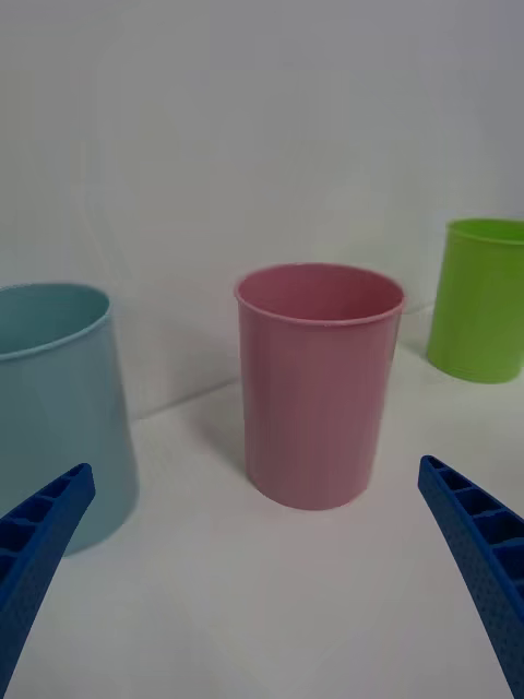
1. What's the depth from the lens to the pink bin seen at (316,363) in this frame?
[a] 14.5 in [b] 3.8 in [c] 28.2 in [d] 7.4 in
[a]
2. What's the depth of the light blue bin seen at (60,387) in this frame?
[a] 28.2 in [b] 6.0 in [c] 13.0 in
[c]
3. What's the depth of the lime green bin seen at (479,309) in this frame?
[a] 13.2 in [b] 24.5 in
[b]
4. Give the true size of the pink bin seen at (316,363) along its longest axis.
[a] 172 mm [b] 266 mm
[b]
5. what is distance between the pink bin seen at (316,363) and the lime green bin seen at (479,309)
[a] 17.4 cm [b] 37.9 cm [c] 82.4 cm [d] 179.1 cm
[b]
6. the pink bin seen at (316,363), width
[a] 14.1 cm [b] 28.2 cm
[a]
